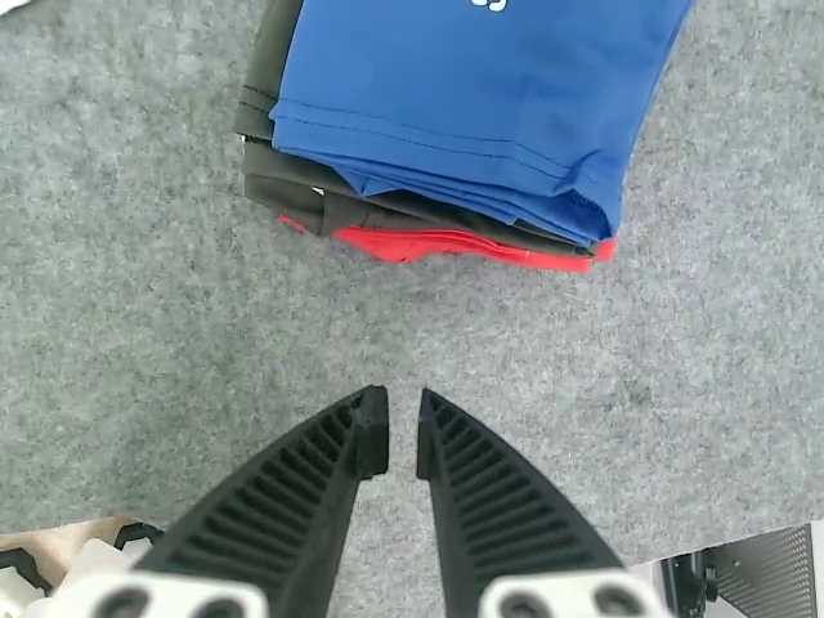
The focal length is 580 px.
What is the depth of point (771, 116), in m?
0.311
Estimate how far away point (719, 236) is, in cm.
31.5
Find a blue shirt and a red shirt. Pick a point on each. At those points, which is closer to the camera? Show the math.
Blue shirt: pixel (477, 77), depth ≈ 22.2 cm
Red shirt: pixel (451, 243), depth ≈ 25.7 cm
Compare the depths: 22.2 < 25.7
Closer to the camera: blue shirt
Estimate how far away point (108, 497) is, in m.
0.257
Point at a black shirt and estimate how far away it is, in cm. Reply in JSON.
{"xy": [277, 161], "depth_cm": 22.6}
